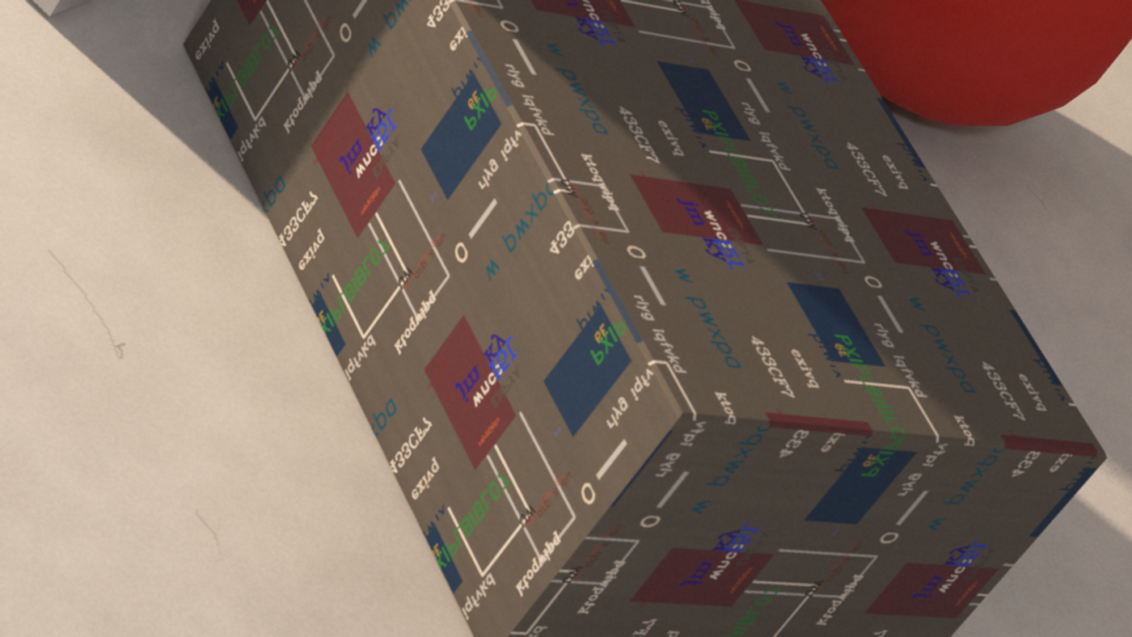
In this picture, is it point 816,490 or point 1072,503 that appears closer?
point 816,490

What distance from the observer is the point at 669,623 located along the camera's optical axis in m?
0.704

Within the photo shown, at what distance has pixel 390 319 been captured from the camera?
2.358 feet

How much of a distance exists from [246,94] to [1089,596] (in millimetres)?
203

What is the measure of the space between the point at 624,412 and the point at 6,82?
0.483 feet

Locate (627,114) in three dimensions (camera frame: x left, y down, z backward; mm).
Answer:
(-11, -37, -717)

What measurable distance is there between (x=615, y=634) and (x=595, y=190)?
78 millimetres

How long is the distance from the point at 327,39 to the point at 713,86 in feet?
0.238

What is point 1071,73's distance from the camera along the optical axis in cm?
89.2

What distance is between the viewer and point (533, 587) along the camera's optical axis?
681mm

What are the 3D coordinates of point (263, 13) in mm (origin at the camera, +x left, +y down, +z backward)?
(58, -58, -758)

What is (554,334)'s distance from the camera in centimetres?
68.3

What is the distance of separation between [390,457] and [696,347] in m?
0.071

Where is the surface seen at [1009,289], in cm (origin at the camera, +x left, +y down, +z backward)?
(-9.9, -0.6, -88.8)

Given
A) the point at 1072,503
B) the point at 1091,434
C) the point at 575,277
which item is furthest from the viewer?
the point at 1072,503

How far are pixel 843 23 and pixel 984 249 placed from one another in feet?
0.197

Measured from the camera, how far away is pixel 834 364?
2.274ft

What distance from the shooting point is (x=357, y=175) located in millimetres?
730

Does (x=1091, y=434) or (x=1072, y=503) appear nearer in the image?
(x=1091, y=434)

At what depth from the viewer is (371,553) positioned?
69.5 cm

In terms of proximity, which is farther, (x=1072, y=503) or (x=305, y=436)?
(x=1072, y=503)

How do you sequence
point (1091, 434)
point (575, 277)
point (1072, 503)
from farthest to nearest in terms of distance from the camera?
point (1072, 503), point (1091, 434), point (575, 277)

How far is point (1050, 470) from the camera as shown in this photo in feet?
2.354
